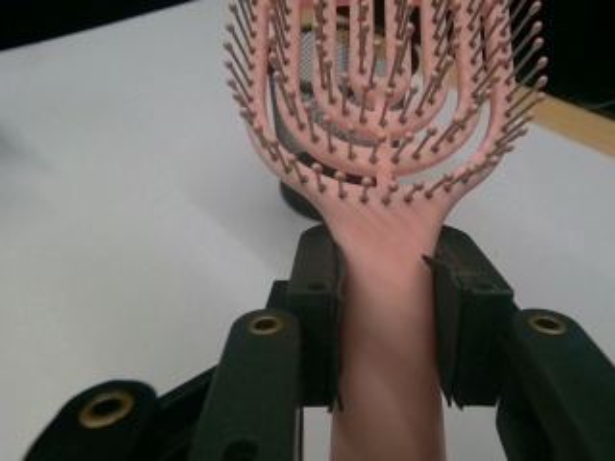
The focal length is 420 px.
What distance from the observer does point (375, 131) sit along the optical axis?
0.08 meters

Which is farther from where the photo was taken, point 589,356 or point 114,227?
point 114,227

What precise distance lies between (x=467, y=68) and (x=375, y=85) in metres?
0.02

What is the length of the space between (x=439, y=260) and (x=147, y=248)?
0.741ft

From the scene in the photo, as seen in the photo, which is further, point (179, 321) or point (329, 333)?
point (179, 321)

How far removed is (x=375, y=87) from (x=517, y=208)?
238 mm

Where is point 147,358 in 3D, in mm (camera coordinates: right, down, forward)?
(-80, 65, 219)

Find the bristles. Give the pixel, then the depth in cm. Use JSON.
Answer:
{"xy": [385, 91], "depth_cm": 8.4}

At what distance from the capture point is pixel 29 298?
0.813ft

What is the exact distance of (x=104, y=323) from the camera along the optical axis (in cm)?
23.4

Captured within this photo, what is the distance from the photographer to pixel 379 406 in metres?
0.08

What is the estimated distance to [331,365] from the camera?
7.5 cm

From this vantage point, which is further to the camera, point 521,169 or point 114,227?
point 521,169

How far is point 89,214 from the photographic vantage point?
295mm

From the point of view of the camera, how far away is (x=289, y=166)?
3.42 inches

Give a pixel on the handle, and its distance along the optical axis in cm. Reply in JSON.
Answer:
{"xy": [387, 317], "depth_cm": 8.3}

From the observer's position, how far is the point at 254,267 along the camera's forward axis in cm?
25.6

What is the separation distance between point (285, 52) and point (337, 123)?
0.02m

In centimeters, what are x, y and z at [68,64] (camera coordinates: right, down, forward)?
(-24.4, -17.1, 45.0)
